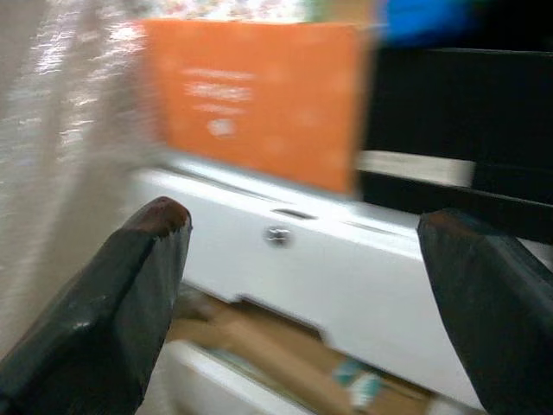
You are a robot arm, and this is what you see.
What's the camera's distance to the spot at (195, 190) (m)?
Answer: 0.372m.
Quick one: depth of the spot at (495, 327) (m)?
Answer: 0.067m.
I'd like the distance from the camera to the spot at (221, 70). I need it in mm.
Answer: 315mm.
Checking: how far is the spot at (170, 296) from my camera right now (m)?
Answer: 0.083m.
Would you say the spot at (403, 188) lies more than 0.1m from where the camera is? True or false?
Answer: True.
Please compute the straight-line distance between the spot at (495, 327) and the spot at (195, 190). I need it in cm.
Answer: 33.2cm.
